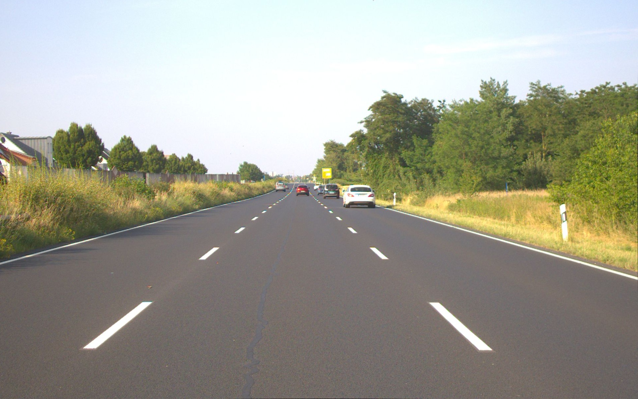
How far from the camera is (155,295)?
1521 cm

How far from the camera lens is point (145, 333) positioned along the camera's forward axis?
1143 cm

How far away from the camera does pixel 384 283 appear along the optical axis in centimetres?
1681

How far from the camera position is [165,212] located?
45.9 metres

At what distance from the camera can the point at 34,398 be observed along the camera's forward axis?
317 inches

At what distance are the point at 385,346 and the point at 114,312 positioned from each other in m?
3.85

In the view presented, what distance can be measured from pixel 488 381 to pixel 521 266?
1184 centimetres

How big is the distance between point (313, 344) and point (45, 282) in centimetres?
735

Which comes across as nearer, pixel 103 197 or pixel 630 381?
pixel 630 381

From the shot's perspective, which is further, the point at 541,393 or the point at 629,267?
the point at 629,267

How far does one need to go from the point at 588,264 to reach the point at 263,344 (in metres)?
12.0

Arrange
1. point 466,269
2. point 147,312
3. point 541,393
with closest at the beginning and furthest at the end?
point 541,393, point 147,312, point 466,269

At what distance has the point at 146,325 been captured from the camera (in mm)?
12089

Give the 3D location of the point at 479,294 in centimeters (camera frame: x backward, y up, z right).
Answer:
(-1564, -135, 224)

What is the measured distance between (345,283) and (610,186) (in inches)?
1047

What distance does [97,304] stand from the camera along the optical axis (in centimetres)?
1409

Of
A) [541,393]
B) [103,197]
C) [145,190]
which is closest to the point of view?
[541,393]

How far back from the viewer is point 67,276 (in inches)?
715

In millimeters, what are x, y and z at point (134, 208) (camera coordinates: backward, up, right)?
(-40015, -443, -6424)

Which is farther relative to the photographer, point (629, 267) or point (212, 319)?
point (629, 267)

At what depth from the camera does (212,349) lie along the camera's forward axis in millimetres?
10371

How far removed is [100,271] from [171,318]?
677 centimetres

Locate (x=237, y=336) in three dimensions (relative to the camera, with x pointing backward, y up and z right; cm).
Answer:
(-1132, -139, -79)
